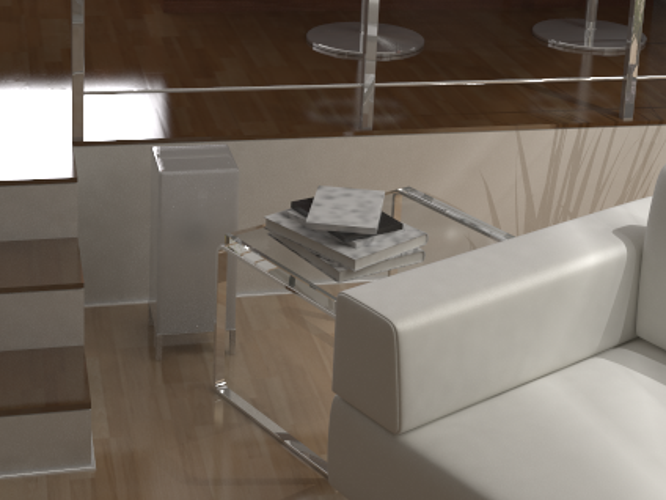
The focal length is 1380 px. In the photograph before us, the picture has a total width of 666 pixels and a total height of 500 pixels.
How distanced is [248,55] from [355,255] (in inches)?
59.3

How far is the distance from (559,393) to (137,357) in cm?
124

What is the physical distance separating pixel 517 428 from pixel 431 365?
181mm

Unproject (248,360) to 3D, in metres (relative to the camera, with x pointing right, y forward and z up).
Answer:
(-0.20, 3.43, -0.26)

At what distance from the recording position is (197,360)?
3420 millimetres

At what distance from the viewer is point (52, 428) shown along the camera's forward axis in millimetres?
2929

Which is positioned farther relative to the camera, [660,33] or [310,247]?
[660,33]

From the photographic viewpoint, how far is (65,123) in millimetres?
3592

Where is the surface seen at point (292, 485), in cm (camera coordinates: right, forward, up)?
(-8, 296, -47)

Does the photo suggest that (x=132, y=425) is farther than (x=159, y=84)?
No

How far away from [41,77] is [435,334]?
6.37 ft

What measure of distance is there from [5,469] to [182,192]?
2.38 feet

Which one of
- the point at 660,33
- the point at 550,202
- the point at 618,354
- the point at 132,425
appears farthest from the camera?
the point at 660,33

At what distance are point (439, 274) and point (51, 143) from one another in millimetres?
1312

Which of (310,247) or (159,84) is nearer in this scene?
(310,247)

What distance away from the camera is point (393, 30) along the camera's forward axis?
453 centimetres

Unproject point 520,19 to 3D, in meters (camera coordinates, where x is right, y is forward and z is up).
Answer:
(0.67, 4.82, 0.81)

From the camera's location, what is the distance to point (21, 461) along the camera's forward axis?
2943 millimetres

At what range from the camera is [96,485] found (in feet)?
9.63

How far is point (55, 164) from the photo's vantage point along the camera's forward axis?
332 centimetres

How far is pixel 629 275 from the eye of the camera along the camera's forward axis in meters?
2.71

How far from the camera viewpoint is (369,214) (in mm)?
2996

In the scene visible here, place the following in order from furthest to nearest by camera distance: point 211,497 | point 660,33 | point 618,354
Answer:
1. point 660,33
2. point 211,497
3. point 618,354
